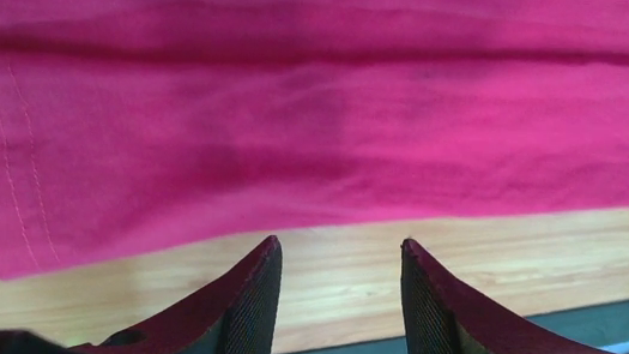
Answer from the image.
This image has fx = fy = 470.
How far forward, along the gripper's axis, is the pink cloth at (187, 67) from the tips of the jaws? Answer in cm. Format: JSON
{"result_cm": 3.0}
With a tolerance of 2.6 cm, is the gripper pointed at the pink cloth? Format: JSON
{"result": false}
